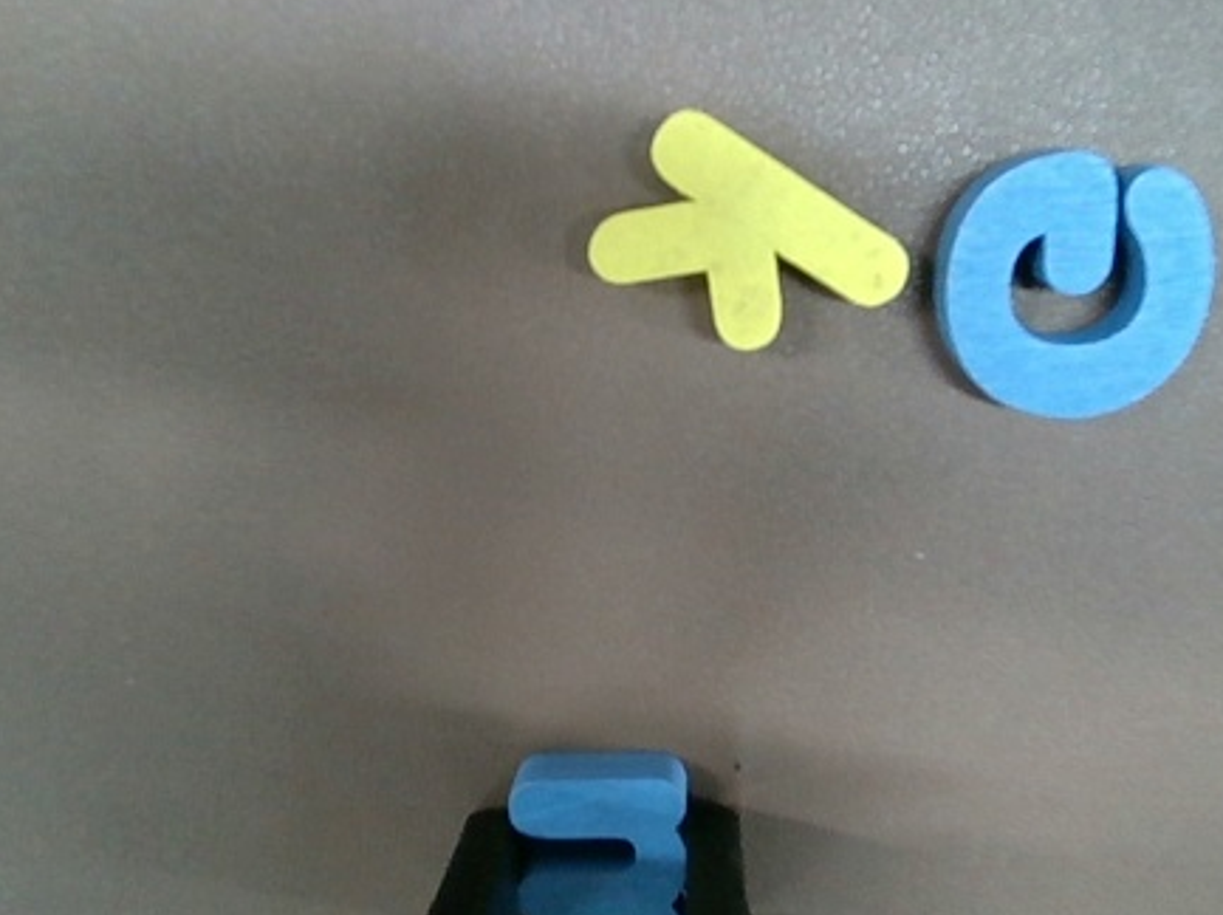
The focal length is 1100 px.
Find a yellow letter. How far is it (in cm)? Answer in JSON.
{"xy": [744, 232], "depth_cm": 12.6}
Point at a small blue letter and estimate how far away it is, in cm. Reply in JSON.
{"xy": [600, 879], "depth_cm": 14.8}
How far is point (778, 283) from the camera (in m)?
0.135
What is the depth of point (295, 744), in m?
0.153
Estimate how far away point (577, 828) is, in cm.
14.6
